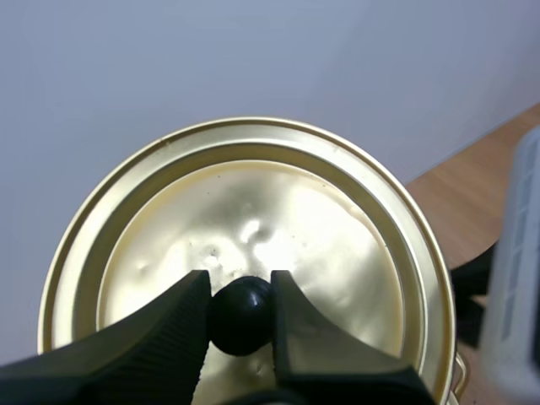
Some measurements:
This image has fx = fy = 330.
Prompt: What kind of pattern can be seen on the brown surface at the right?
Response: Wood grain

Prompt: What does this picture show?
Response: A gripper's dark fingers are at the black knob of a shiny, gold-coloured round lid.

Prompt: Estimate the camera's range to the lid near (254, 202). [inches]
Response: 6.0

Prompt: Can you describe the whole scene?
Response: A round, gold-coloured metal lid with a black knob fills much of the view, and two dark gripper fingers reach in from the bottom on either side of the knob. Behind it is a plain pale bluish-grey surface, with a brown wood-like surface at the right. A blurry light-grey object is partly in view at the right edge.

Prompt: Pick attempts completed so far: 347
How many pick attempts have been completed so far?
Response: 347 pick attempts have been completed so far.

